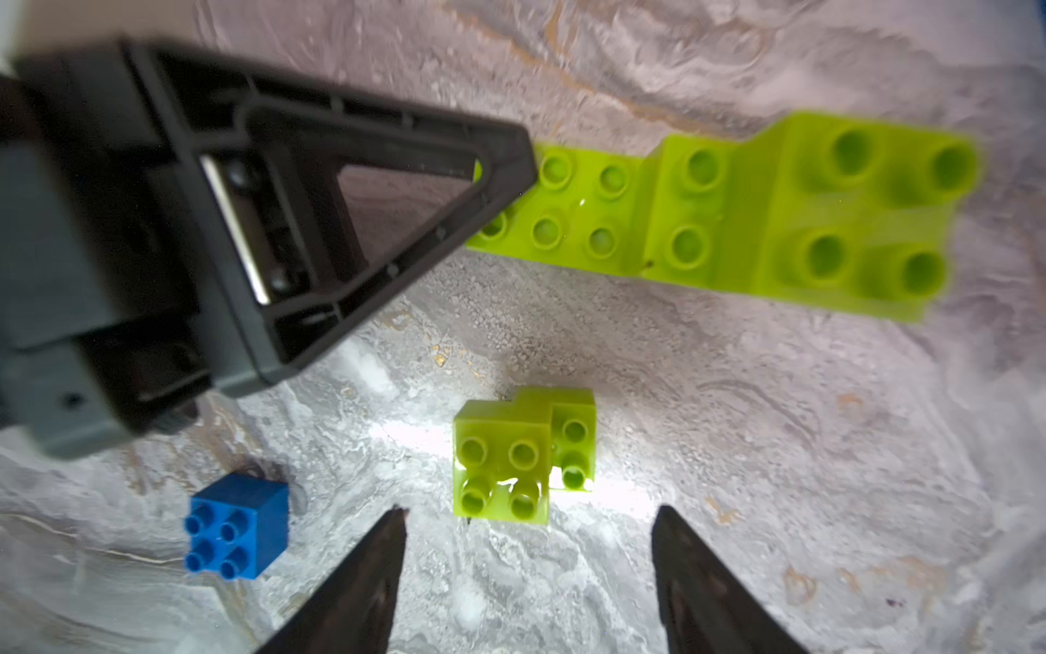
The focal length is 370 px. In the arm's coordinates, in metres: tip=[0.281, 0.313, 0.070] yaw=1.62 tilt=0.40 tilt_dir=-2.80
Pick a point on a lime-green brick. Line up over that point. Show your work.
Lime-green brick: at (528, 437)
Spot straight below the gripper: (532, 489)
Offset right in the image ≈ -0.001 m
Offset up in the image ≈ 0.015 m
Image right, in the arm's axes = (cos(yaw), sin(yaw)) = (cos(1.62), sin(1.62)) = (-0.049, 0.999)
Image up, in the arm's axes = (-sin(yaw), cos(yaw)) = (-0.999, -0.049)
Move = offset right × image right + offset up × image up = -0.001 × (-0.049, 0.999) + 0.015 × (-0.999, -0.049) = (-0.015, -0.002) m
Target = tip + move = (0.281, 0.313) + (-0.015, -0.002) = (0.266, 0.311) m
Length of the move = √((-0.015)² + (-0.002)²) = 0.015 m
Lined up before moving (within 0.02 m)? 0.015 < 0.02, so yes
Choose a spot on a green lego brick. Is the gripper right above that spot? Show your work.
Green lego brick: at (808, 214)
Spot straight below the gripper: (532, 489)
Offset right in the image ≈ 0.053 m
Offset up in the image ≈ 0.071 m
Image right, in the arm's axes = (cos(yaw), sin(yaw)) = (cos(1.62), sin(1.62)) = (-0.049, 0.999)
Image up, in the arm's axes = (-sin(yaw), cos(yaw)) = (-0.999, -0.049)
Move = offset right × image right + offset up × image up = 0.053 × (-0.049, 0.999) + 0.071 × (-0.999, -0.049) = (-0.074, 0.049) m
Target = tip + move = (0.281, 0.313) + (-0.074, 0.049) = (0.207, 0.362) m
Length of the move = √((-0.074)² + 0.049²) = 0.089 m
Lined up (within 0.02 m)? 0.089 ≥ 0.02, so no
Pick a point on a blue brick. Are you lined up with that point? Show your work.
Blue brick: at (237, 512)
Spot straight below the gripper: (532, 489)
Offset right in the image ≈ -0.129 m
Offset up in the image ≈ -0.032 m
Image right, in the arm's axes = (cos(yaw), sin(yaw)) = (cos(1.62), sin(1.62)) = (-0.049, 0.999)
Image up, in the arm's axes = (-sin(yaw), cos(yaw)) = (-0.999, -0.049)
Move = offset right × image right + offset up × image up = -0.129 × (-0.049, 0.999) + (-0.032) × (-0.999, -0.049) = (0.038, -0.127) m
Target = tip + move = (0.281, 0.313) + (0.038, -0.127) = (0.319, 0.186) m
Length of the move = √(0.038² + (-0.127)²) = 0.133 m
Lined up (within 0.02 m)? 0.133 ≥ 0.02, so no
